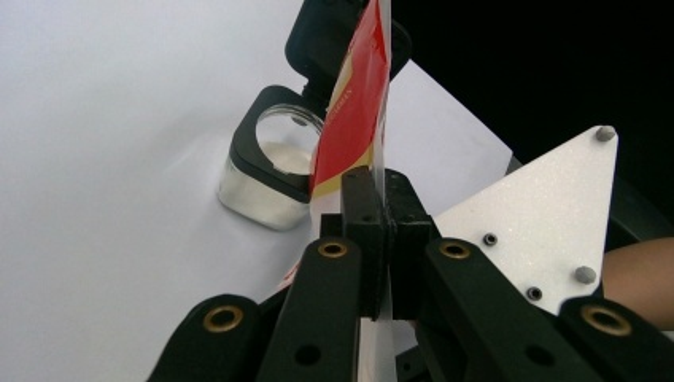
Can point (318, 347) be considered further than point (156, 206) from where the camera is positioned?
No

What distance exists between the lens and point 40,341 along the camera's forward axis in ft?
0.656

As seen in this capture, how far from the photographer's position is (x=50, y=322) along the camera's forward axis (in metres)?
0.205

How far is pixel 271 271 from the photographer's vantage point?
0.275 m

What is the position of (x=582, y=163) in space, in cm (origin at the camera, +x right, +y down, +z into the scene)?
(8.9, -1.0, 12.3)

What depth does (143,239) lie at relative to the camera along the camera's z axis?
24.5 cm

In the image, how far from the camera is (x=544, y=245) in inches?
4.50

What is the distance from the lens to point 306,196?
22.4 centimetres

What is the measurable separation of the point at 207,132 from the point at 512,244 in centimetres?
26.1

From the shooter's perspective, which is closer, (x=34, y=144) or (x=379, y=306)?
(x=379, y=306)

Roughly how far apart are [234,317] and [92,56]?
32.0 cm

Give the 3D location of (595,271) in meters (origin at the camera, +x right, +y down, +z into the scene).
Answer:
(0.083, 0.026, 0.109)

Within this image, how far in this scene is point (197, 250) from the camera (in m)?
0.257

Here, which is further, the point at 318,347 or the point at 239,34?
the point at 239,34

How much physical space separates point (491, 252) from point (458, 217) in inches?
0.63

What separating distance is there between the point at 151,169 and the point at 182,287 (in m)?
0.095

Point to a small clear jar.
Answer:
(266,171)

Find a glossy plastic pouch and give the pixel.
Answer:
[355, 102]

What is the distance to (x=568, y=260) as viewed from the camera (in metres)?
0.111
